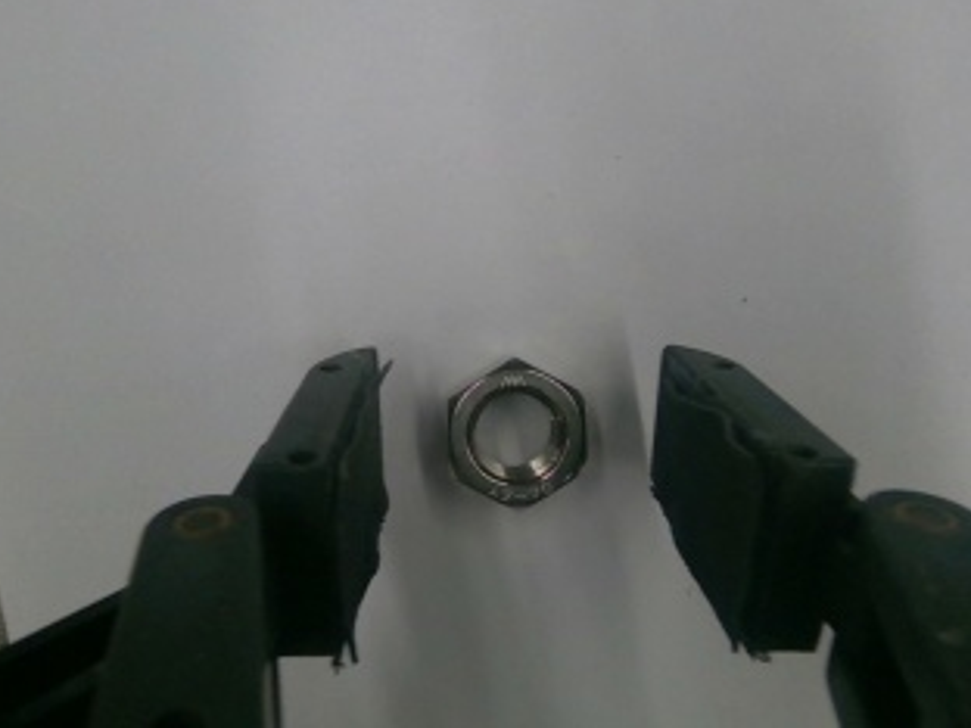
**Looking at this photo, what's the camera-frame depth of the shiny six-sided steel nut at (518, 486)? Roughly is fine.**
11 cm

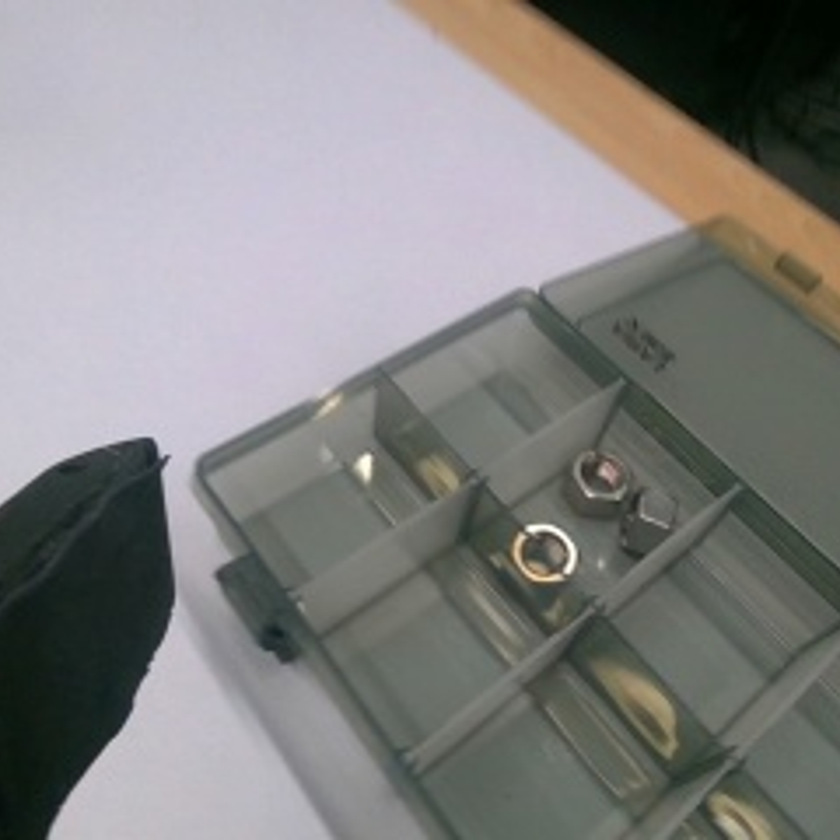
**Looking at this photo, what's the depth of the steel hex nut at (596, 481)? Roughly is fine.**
27 cm

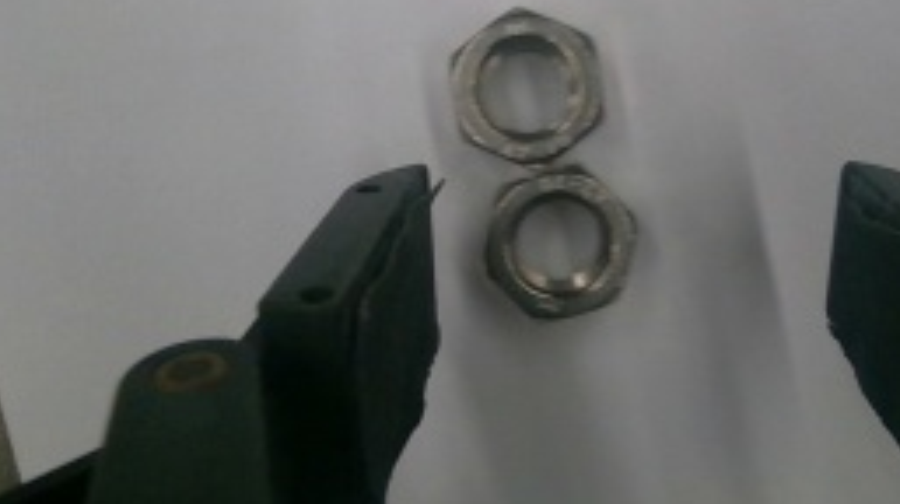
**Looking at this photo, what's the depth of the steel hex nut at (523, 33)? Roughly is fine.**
11 cm

